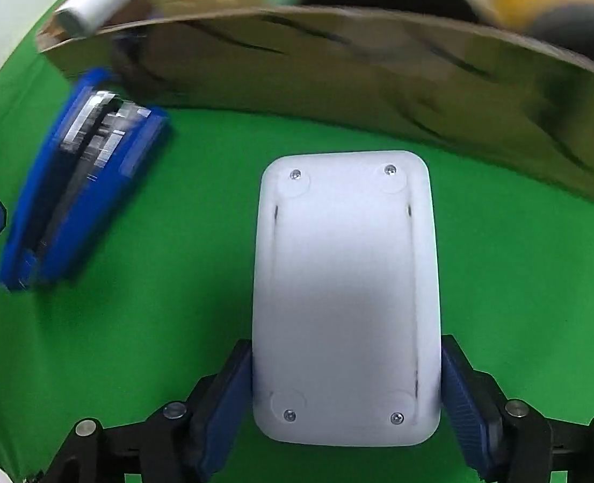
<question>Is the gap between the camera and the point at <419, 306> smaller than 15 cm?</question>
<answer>Yes.</answer>
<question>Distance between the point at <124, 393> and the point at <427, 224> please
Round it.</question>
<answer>Approx. 15 cm.</answer>
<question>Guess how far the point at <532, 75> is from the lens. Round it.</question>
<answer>Approx. 8 cm.</answer>
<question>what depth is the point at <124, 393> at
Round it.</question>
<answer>Approx. 13 cm.</answer>
